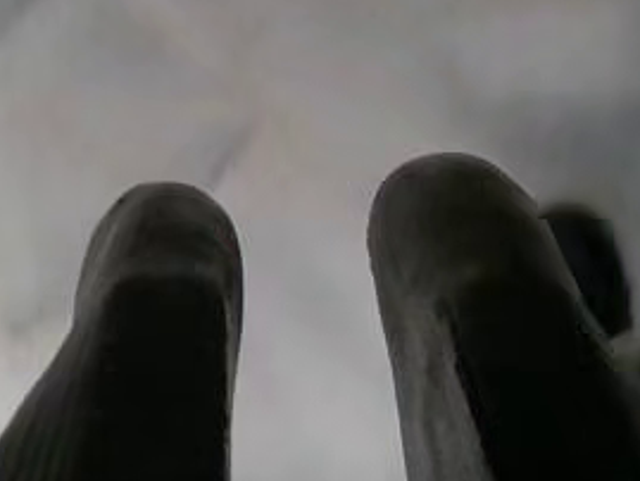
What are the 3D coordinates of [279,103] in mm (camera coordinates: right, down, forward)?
(-28, -95, 667)

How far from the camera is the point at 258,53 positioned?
662mm

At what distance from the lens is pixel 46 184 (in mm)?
702

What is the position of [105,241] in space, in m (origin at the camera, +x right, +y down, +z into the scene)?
(-0.021, 0.000, 0.095)

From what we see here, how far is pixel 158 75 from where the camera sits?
674 millimetres

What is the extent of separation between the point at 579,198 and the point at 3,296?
0.422 metres

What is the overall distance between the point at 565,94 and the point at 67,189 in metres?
0.354

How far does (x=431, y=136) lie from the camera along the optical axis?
65.8cm

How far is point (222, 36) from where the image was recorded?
0.663 meters

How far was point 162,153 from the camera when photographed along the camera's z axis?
2.244ft

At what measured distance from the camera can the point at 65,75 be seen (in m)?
0.684

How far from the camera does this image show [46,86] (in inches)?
27.08

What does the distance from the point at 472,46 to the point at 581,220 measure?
0.446ft

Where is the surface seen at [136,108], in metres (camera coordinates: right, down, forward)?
(-0.131, -0.095, 0.681)

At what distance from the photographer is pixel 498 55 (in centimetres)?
64.3
